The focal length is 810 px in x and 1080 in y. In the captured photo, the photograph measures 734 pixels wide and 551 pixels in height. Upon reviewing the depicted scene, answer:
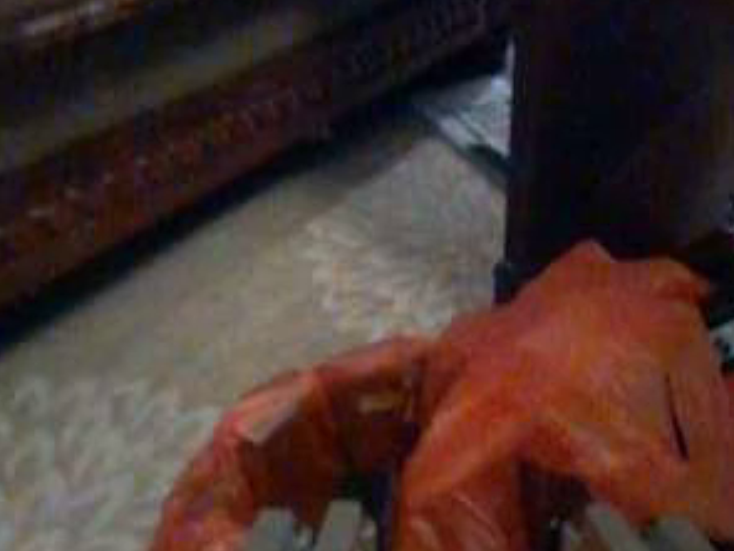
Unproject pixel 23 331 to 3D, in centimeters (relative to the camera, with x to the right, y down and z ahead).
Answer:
(-36.0, 4.3, 88.1)

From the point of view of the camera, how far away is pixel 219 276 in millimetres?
964

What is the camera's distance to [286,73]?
1.00 metres

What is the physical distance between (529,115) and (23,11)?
16.95 inches

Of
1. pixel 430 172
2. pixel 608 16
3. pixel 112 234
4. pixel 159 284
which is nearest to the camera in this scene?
pixel 608 16

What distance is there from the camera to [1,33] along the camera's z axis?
62.4cm

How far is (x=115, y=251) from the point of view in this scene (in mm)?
1003

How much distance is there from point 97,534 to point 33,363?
22.8 cm

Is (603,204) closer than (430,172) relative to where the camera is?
Yes

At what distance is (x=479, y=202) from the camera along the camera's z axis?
3.590 feet

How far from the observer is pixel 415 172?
1.17 meters

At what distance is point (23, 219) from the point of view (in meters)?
0.76

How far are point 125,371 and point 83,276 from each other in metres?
0.17

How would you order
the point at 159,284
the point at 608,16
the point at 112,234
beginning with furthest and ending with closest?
the point at 159,284, the point at 112,234, the point at 608,16

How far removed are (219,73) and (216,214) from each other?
0.616 ft

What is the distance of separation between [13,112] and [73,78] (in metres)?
0.06

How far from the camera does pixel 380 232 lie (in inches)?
41.02

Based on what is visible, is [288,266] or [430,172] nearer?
[288,266]

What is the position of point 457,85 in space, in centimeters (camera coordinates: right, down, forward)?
(16.0, -25.0, 139.5)

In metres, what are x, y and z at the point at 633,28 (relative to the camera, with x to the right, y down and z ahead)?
(0.234, -0.163, 0.687)

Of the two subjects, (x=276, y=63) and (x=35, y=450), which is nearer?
(x=35, y=450)

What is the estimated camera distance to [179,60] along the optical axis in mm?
877

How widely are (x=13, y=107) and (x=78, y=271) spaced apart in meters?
0.26
